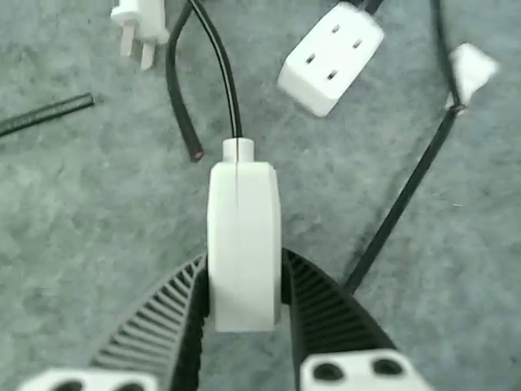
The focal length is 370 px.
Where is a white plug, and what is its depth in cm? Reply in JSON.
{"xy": [321, 68], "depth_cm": 16.3}
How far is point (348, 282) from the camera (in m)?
0.158
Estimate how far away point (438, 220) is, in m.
0.180
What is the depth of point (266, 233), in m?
0.114
